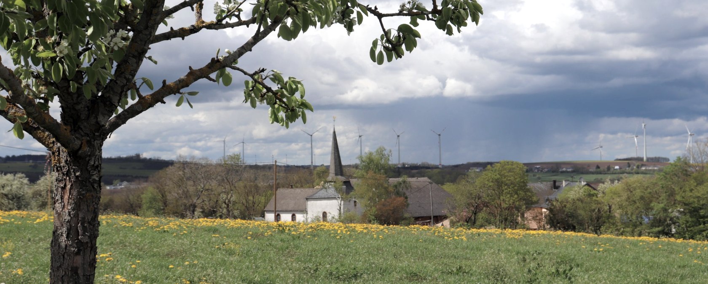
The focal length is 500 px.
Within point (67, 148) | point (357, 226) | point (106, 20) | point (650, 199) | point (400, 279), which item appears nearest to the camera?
point (106, 20)

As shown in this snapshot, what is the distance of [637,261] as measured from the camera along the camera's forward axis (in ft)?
50.6

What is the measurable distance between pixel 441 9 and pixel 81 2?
3.01 metres

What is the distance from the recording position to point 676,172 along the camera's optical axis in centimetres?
5594

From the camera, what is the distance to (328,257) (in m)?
13.4

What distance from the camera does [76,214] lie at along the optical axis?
14.0ft

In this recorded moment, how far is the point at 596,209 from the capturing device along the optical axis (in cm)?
5806

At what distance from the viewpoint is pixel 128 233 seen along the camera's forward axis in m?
16.1

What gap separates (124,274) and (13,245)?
5.34m

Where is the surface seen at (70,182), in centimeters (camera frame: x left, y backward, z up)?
(241, -426, -35)

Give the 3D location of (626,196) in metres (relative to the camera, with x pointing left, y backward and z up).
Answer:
(-32.24, -59.12, -6.50)

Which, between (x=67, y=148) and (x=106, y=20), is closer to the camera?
(x=106, y=20)

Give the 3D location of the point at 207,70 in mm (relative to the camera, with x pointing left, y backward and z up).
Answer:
(1458, -4969, 709)

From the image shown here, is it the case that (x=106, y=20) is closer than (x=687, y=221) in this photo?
Yes

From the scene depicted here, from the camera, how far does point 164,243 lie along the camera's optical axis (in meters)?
14.6

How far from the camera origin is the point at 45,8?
4.16 meters

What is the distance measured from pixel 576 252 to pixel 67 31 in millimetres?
16745

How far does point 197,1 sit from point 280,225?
1492 centimetres

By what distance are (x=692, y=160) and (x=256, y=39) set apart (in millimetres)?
75954

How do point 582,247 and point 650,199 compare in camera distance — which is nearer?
point 582,247

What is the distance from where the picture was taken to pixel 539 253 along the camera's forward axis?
1482 centimetres

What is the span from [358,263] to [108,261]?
580cm

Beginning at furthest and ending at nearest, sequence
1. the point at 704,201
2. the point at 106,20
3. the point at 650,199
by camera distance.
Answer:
the point at 650,199 > the point at 704,201 > the point at 106,20
